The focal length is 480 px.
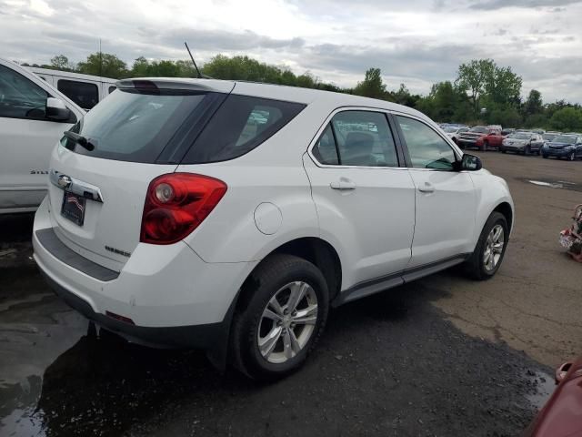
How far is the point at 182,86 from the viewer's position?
8.98 ft

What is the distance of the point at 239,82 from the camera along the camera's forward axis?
2.85 m

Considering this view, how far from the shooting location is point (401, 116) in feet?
12.5

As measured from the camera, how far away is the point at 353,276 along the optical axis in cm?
325

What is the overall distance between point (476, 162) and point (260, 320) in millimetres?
2748

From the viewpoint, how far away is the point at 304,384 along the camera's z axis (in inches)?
114

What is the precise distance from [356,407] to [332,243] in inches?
37.8

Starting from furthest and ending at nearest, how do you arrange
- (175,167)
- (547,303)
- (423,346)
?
(547,303) > (423,346) > (175,167)

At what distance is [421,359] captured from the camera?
3291 millimetres

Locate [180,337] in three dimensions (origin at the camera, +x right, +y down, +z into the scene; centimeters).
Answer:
(-56, 60, 240)

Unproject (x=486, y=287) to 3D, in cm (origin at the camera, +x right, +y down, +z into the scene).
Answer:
(197, 69, 483)

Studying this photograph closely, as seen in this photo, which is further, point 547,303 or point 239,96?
point 547,303

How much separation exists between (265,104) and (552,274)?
4.25m

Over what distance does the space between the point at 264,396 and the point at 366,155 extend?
173cm

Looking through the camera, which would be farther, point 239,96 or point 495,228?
point 495,228

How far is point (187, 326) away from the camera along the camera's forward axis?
239cm

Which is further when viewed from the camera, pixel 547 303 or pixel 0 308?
pixel 547 303

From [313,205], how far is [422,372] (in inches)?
52.6

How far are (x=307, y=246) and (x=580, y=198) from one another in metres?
12.2

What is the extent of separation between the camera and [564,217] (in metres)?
9.21

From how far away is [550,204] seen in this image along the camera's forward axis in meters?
10.8

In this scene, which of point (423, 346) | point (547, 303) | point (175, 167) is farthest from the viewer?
point (547, 303)

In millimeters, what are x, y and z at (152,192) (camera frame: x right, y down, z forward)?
(-685, -128, 2357)
